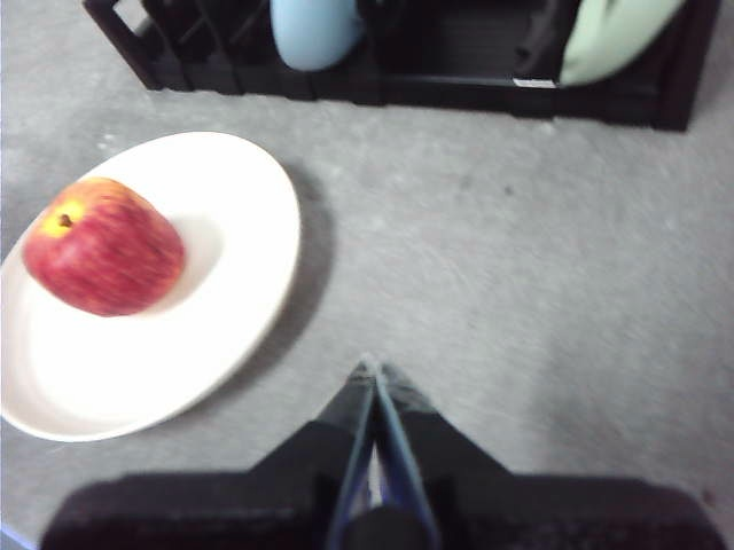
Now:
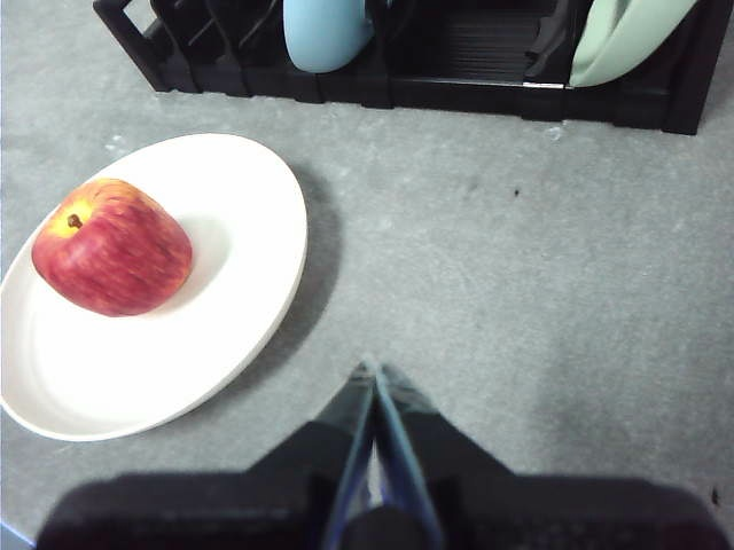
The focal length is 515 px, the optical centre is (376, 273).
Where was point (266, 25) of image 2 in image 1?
[258, 23]
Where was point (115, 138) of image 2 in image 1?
[106, 136]
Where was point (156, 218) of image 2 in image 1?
[147, 217]
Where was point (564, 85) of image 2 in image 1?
[555, 83]
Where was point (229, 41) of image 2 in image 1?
[220, 39]
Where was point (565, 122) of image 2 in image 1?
[556, 120]
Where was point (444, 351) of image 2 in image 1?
[436, 350]
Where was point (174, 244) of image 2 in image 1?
[166, 243]
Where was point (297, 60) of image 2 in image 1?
[288, 58]
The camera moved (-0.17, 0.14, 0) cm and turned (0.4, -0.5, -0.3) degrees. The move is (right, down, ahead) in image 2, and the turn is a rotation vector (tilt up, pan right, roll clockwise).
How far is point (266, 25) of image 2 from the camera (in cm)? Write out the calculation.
In image 1: (258, 23)
Lens distortion: small
Corrected for the turn = (258, 23) rotated by (-0.4, 0.5, 0.3) degrees = (264, 27)
Disparity in x = 264 − 266 = -2 px, too small to triangulate
Estimated depth ≈ 40.3 cm
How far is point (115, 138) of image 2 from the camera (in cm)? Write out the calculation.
In image 1: (106, 136)
Lens distortion: small
Corrected for the turn = (106, 136) rotated by (-0.4, 0.5, 0.3) degrees = (113, 139)
Disparity in x = 113 − 115 = -2 px, too small to triangulate
Estimated depth ≈ 41.5 cm
